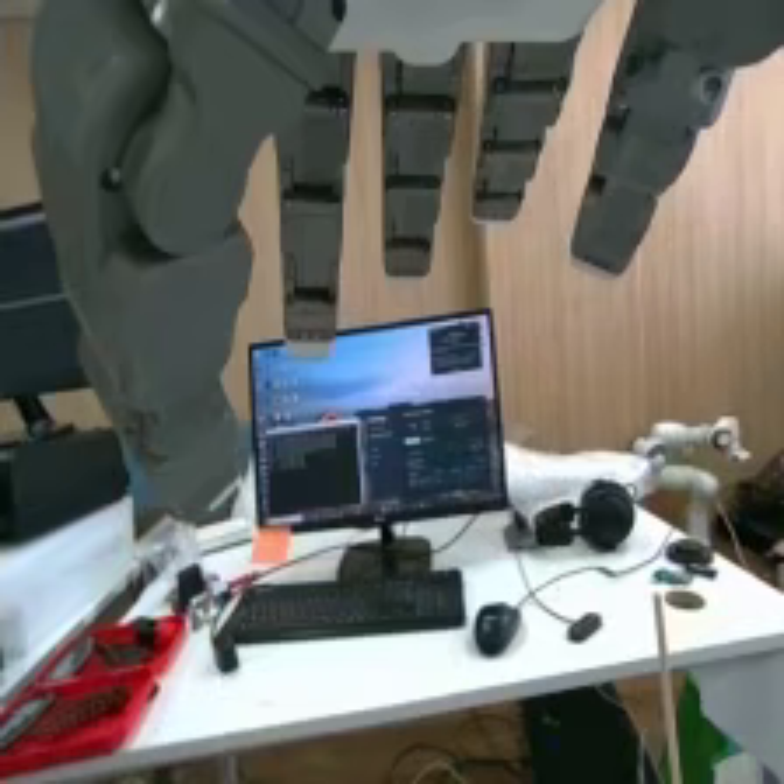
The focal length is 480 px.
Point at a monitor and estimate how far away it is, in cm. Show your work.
Pixel: (400, 421)
Edges: (255, 437), (499, 412)
Size in pixels = √((499 - 255)² + (437 - 412)²) = 245 px
Real size ≈ 53.4 cm
Depth = focal length × real size / size in pixels = 480 × 53.4 / 245 = 104.6 cm
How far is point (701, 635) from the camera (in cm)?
70.6
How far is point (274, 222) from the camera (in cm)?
263.9
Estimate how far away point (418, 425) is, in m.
1.028
